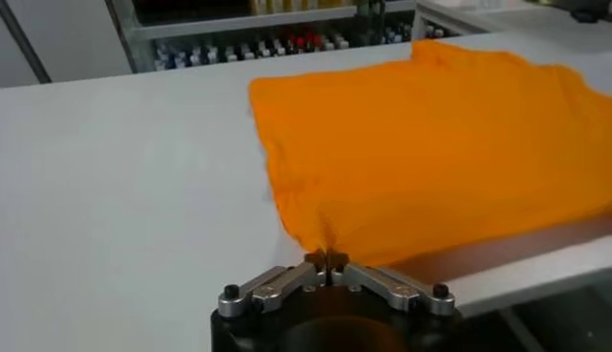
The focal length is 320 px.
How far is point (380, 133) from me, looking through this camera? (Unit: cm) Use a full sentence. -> Point (380, 133) sits 42.8 centimeters from the camera.
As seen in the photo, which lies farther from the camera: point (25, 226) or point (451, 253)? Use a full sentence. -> Of the two, point (25, 226) and point (451, 253), the farther is point (25, 226).
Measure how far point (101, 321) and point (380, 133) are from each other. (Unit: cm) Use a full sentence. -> Measured in 3D, the distance from point (101, 321) to point (380, 133) is 36.3 centimeters.
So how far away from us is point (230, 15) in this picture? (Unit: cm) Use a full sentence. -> Point (230, 15) lies at roughly 121.0 centimeters from the camera.
